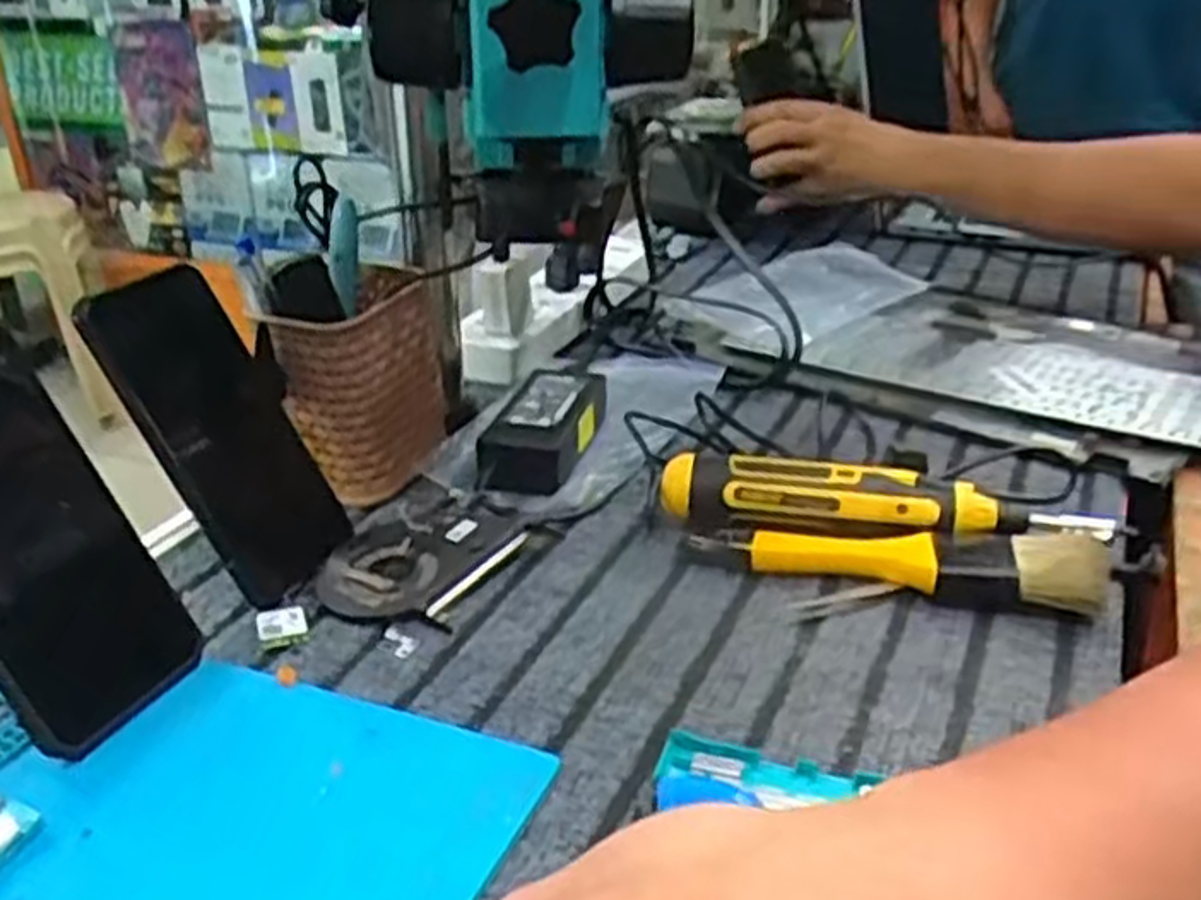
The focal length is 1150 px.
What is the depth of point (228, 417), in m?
0.533
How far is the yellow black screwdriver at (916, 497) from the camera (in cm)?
55.7
